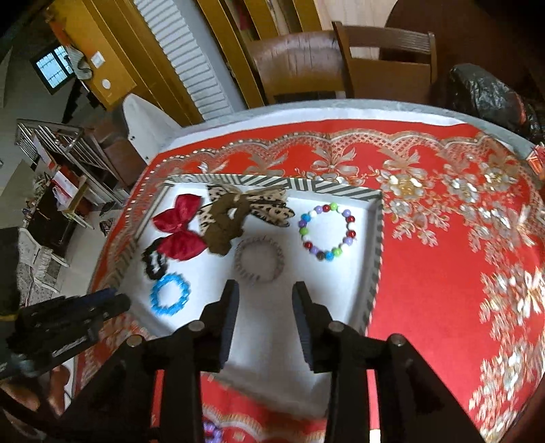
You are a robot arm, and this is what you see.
Q1. What is the distance between the camera and the red bow located at x=181, y=227?
[A] 575 millimeters
[B] 281 millimeters
A1. [B]

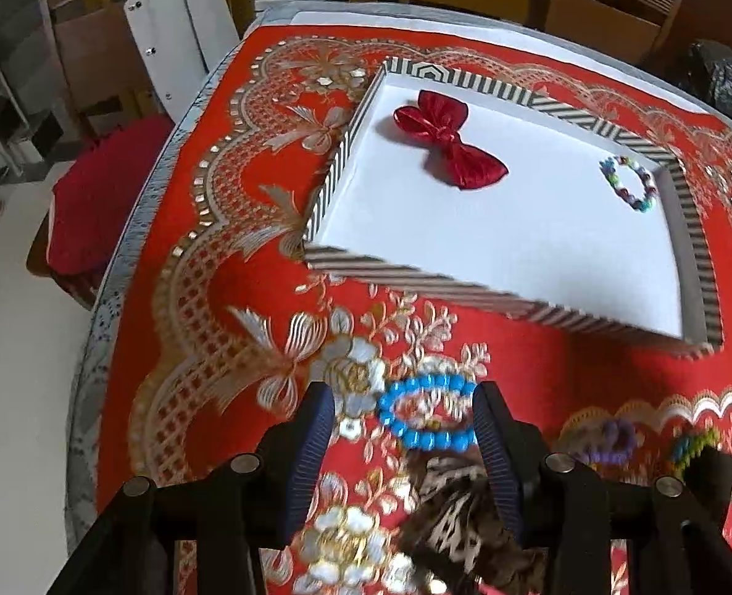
Q2. What is the distance between the camera and the brown scrunchie located at x=466, y=527?
[A] 85 millimeters
[B] 19 millimeters
[C] 181 millimeters
[D] 40 millimeters
A2. [C]

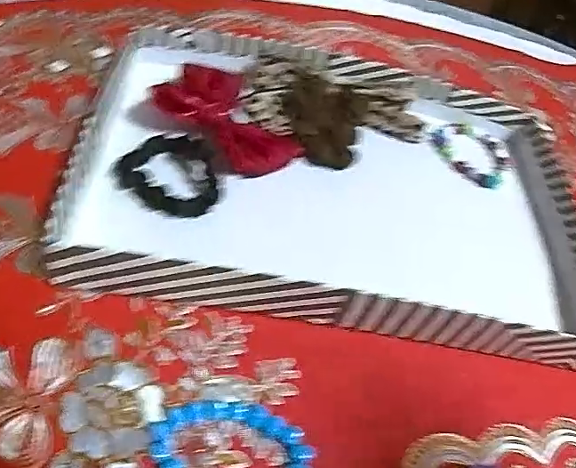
Q3. What is the distance between the camera and the surface at x=290, y=148?
[A] 852 millimeters
[B] 359 millimeters
[C] 553 millimeters
A3. [B]

